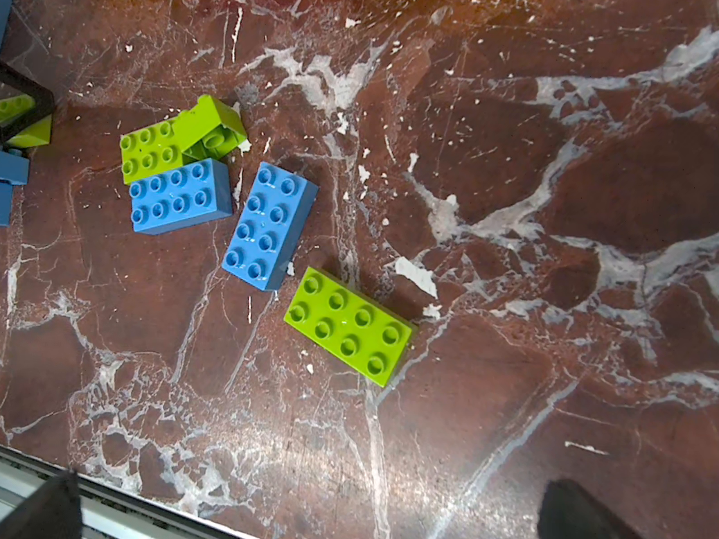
The gripper lines up with the blue brick at column 276, row 210 by moving to the left.
The displacement taking the blue brick at column 276, row 210 to the small green brick at column 336, row 317, expressed in the camera's left/right, up/down and forward/back, is 0.033 m to the right, 0.054 m down and 0.018 m back.
